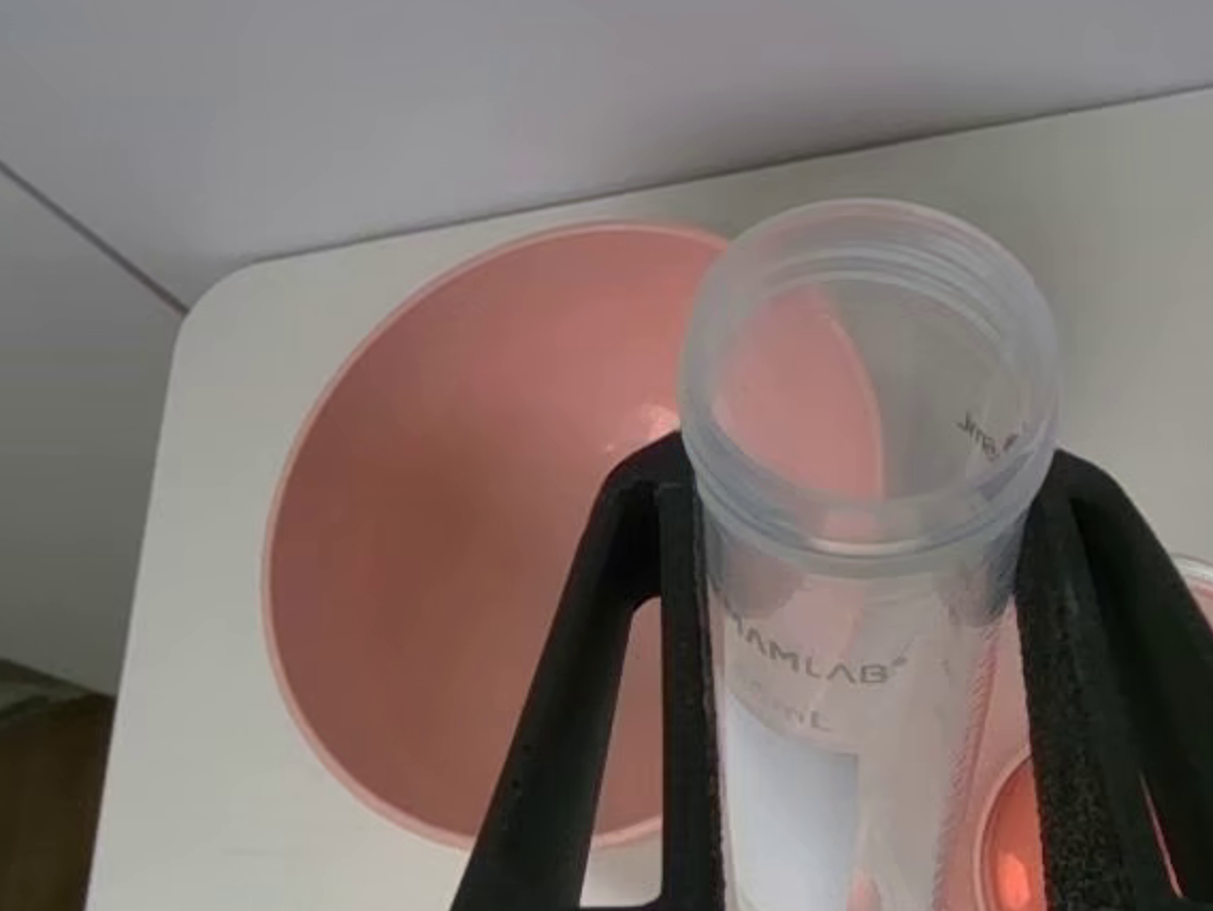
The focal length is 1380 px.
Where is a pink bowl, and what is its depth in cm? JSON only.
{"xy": [499, 393], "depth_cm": 36.1}
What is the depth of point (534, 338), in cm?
35.7
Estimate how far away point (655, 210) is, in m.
0.424
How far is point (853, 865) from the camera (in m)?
0.152
